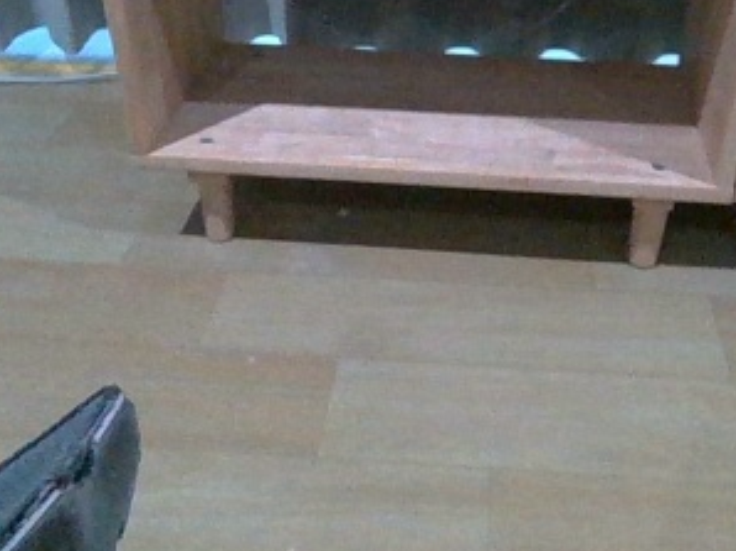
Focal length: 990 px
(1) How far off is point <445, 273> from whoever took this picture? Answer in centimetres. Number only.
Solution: 101.4
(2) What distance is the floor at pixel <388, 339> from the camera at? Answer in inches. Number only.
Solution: 36.8
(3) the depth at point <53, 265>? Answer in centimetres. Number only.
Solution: 104.3
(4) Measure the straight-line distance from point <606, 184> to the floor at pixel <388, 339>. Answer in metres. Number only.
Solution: 0.256
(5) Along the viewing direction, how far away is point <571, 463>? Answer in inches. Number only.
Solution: 31.6
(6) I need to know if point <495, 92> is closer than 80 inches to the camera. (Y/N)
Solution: Y
